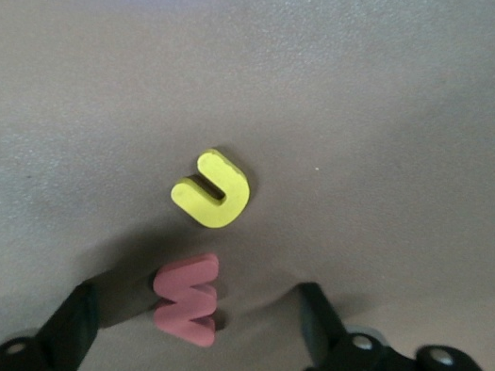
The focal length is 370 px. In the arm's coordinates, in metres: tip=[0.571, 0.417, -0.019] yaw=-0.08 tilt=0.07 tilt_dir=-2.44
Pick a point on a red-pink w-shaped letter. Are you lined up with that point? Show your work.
Red-pink w-shaped letter: at (188, 300)
Spot straight below the gripper: (198, 290)
Offset right in the picture ≈ -0.001 m
Offset up in the picture ≈ 0.009 m, ignoring height (the point only appears below the landing spot because of the viewpoint)
Picture right, in the arm's axes = (cos(yaw), sin(yaw)) = (cos(-0.08), sin(-0.08)) = (0.997, -0.080)
Picture up, in the arm's axes = (-sin(yaw), cos(yaw)) = (0.080, 0.997)
Move = offset right · picture right + offset up · picture up = -0.001 · (0.997, -0.080) + 0.009 · (0.080, 0.997) = (0.000, 0.009) m
Target = tip + move = (0.571, 0.417) + (0.000, 0.009) = (0.571, 0.426) m
Distance to move = √(0.000² + 0.009²) = 0.009 m
Lined up (within 0.02 m)? 0.009 < 0.02, so yes
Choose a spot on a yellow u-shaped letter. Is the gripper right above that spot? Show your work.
Yellow u-shaped letter: at (234, 197)
Spot straight below the gripper: (198, 290)
Offset right in the picture ≈ 0.017 m
Offset up in the picture ≈ 0.051 m
Picture right, in the arm's axes = (cos(yaw), sin(yaw)) = (cos(-0.08), sin(-0.08)) = (0.997, -0.080)
Picture up, in the arm's axes = (-sin(yaw), cos(yaw)) = (0.080, 0.997)
Move = offset right · picture right + offset up · picture up = 0.017 · (0.997, -0.080) + 0.051 · (0.080, 0.997) = (0.021, 0.049) m
Target = tip + move = (0.571, 0.417) + (0.021, 0.049) = (0.592, 0.466) m
Distance to move = √(0.021² + 0.049²) = 0.053 m
Lined up (within 0.02 m)? 0.053 ≥ 0.02, so no
